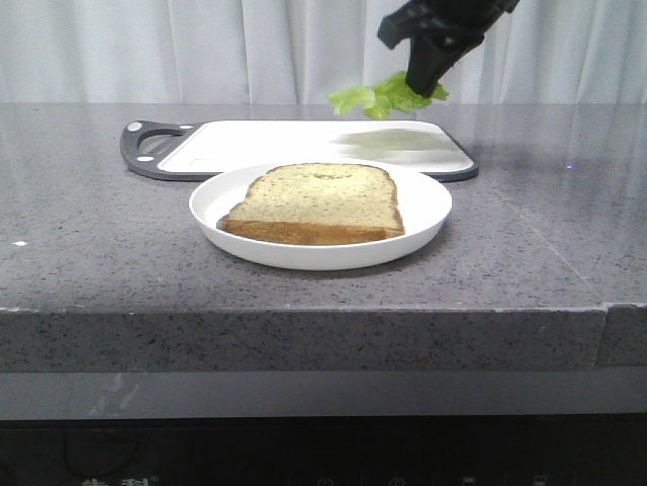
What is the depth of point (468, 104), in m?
0.85
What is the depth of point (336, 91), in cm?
84.7
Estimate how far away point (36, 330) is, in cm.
26.1
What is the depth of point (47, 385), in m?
0.30
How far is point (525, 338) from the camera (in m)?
0.27
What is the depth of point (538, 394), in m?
0.31
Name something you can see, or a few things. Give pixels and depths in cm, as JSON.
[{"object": "white round plate", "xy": [425, 207], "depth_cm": 37.7}]
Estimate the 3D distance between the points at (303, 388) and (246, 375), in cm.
3.6
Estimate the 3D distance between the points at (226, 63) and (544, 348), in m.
0.71
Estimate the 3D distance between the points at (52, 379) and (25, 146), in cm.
72.1
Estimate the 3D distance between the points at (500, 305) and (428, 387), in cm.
7.6
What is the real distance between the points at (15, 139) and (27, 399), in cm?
71.9
